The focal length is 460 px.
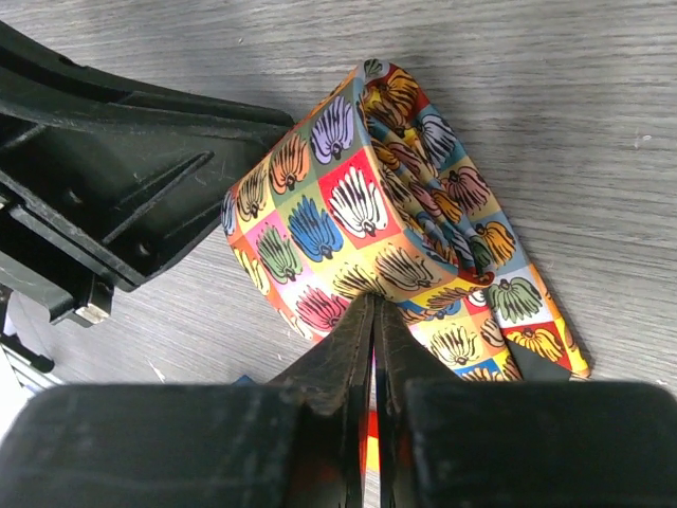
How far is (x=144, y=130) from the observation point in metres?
0.155

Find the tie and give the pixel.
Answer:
(376,212)

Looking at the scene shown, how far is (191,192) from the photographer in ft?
0.587

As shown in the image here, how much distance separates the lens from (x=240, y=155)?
17.7 centimetres

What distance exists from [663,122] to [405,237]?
0.078 m

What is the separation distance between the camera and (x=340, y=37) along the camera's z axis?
167 millimetres

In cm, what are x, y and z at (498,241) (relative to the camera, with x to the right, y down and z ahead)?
(5.5, -0.4, 15.2)

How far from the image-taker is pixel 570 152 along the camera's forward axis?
0.134m

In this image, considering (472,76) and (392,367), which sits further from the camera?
(472,76)

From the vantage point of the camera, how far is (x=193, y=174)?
174 mm

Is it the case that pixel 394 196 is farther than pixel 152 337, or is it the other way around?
pixel 152 337

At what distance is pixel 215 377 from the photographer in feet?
1.094

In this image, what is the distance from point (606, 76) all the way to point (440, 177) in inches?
2.18

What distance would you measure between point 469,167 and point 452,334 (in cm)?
6.2

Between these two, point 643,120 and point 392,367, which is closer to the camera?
point 392,367

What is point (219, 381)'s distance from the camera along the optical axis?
333 millimetres

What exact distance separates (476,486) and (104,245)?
0.539 feet

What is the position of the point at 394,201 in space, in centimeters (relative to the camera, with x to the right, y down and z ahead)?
(1.5, -1.4, 11.9)
